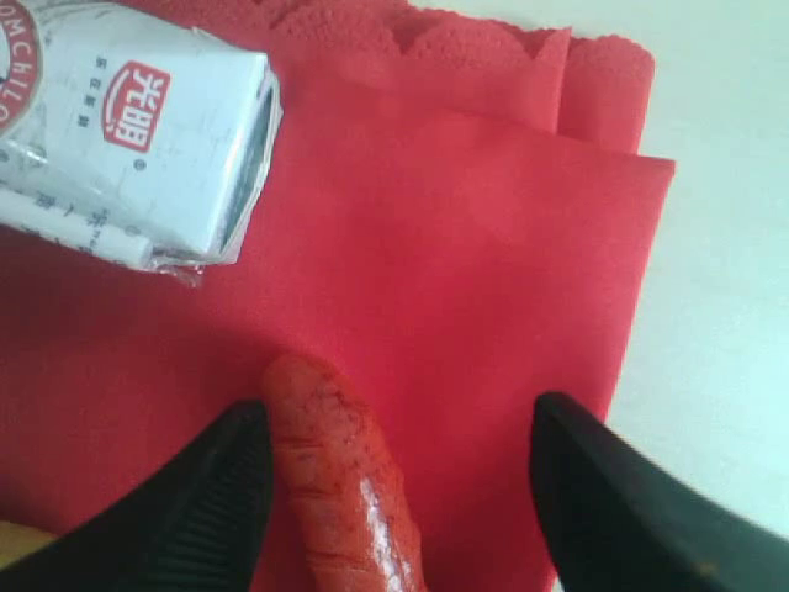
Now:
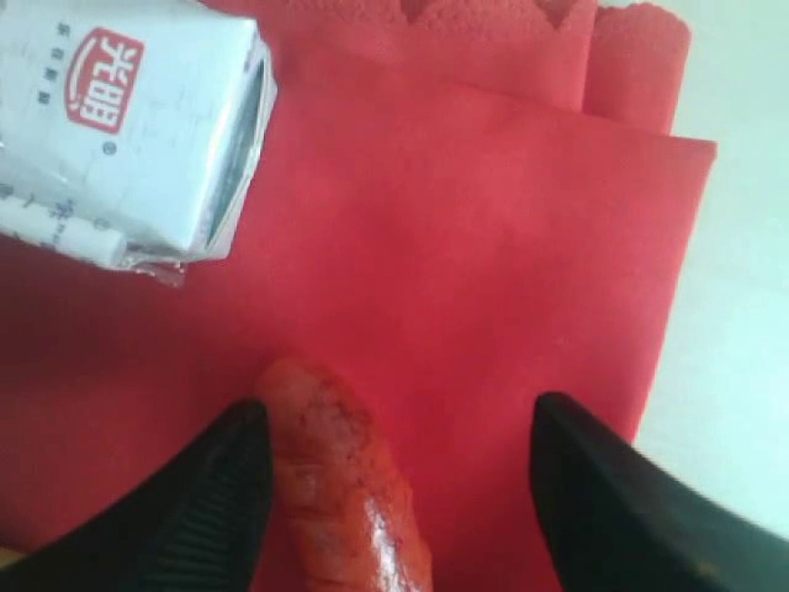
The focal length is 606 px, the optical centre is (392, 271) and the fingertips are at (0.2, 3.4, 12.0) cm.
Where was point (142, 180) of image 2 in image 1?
[167, 193]
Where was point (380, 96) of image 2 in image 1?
[375, 118]
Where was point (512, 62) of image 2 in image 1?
[493, 88]
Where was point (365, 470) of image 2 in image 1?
[360, 453]
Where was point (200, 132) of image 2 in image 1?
[217, 151]
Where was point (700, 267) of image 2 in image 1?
[662, 271]
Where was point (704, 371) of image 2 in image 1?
[668, 368]
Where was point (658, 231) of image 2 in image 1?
[623, 240]
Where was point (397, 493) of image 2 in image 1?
[390, 475]
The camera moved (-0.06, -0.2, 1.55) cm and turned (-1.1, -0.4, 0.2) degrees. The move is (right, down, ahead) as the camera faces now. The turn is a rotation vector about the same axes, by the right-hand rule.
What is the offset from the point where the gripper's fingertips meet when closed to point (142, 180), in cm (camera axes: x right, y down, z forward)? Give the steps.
Same point in image 1: (167, 193)
Lens distortion: small
With the camera's turn undone = (167, 193) rotated by (1.1, 0.4, -0.2) degrees = (171, 182)
Parallax in x = 171 - 142 = 29 px
Pixels from centre = 171 - 392 = -221 px
Depth = (focal length * move right - pixels from centre * move ahead) / parallax = (606 * (-0.06) - (-221) * 1.55) / 29 = (-36.36 - (-342.55)) / 29 = 306.19 / 29 = 10.6 cm
Right of the camera = (x - centre x) * depth / focal length = (142 - 392) * 10.6 / 606 = -4.4 cm
Down from the camera = (y - centre y) * depth / focal length = (180 - 271) * 10.6 / 606 = -1.6 cm
From the fingertips = (right, down, depth) - fingertips = (-4.4, -1.6, 10.6) - (0.2, 3.4, 12.0) = (-4.6, -5.0, -1.4) cm
Between the fingers? no
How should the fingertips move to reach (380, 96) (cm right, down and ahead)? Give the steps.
Same point in image 1: (375, 118)
Lens distortion: small
With the camera's turn undone = (375, 118) rotated by (1.1, 0.4, -0.2) degrees = (379, 106)
Parallax in y = 106 - 96 = 10 px
Pixels from centre = 106 - 271 = -165 px
Depth = (focal length * move down - pixels from centre * move ahead) / parallax = (606 * (-0.2) - (-165) * 1.55) / 10 = (-121.2 - (-255.75)) / 10 = 134.55 / 10 = 13.5 cm
Right of the camera = (x - centre x) * depth / focal length = (380 - 392) * 13.5 / 606 = -0.3 cm
Down from the camera = (y - centre y) * depth / focal length = (96 - 271) * 13.5 / 606 = -3.9 cm
From the fingertips = (right, down, depth) - fingertips = (-0.3, -3.9, 13.5) - (0.2, 3.4, 12.0) = (-0.5, -7.3, 1.5) cm
Between the fingers? no
